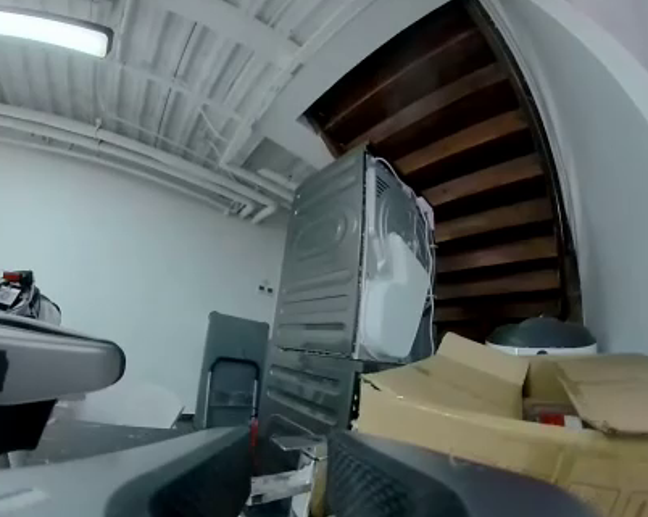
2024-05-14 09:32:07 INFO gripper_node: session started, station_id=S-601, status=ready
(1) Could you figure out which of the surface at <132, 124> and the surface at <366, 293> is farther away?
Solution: From the camera's viewpoint, the farther of the surface at <132, 124> and the surface at <366, 293> is the surface at <132, 124>.
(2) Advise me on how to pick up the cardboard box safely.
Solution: Support it from underneath with both hands rather than lifting it by its open flaps, and keep it level so nothing inside tips out.
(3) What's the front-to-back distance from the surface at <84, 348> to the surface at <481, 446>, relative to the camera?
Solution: The distance from the camera to the surface at <481, 446> exceeds that to the surface at <84, 348> by 3.7 in.
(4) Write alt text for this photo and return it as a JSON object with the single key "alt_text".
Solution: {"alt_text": "Wide-angle view of a white-walled room with a tall stack of grey metal appliances, an open cardboard box at the right and a gripper in the foreground."}
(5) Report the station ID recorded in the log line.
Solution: The station ID in the log line is S-601.
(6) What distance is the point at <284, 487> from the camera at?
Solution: The point at <284, 487> sits 9.2 in from the camera.
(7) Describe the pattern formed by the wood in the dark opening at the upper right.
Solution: Brown wooden boards run across the opening in a row of parallel strips with dark gaps between them.
